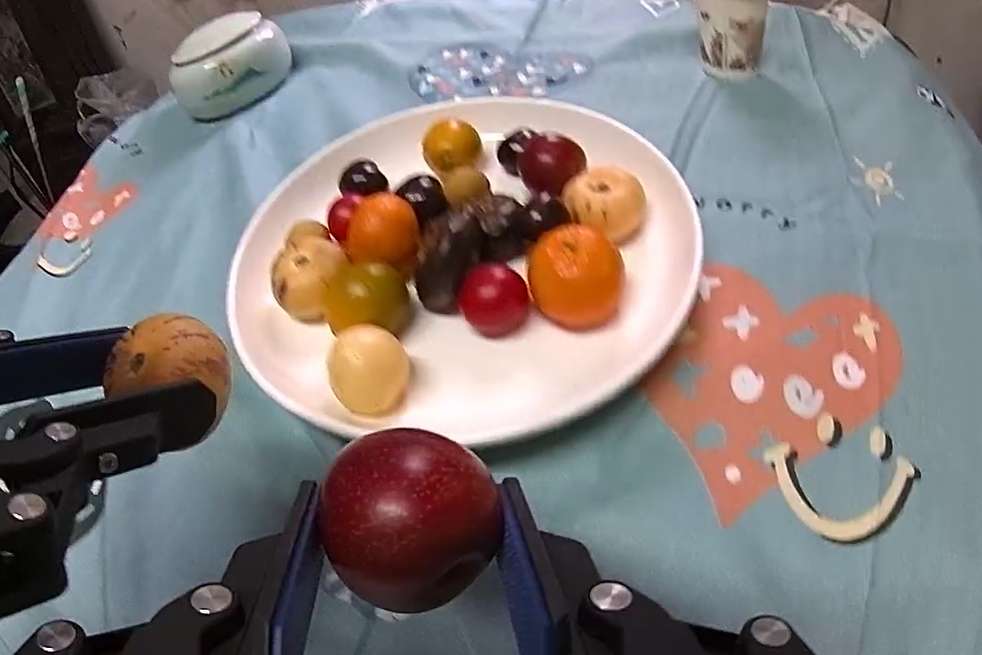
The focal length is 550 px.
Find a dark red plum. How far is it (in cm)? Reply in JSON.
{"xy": [408, 518], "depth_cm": 9.7}
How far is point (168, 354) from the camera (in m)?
0.140
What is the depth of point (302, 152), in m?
0.422
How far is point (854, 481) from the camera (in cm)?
17.4
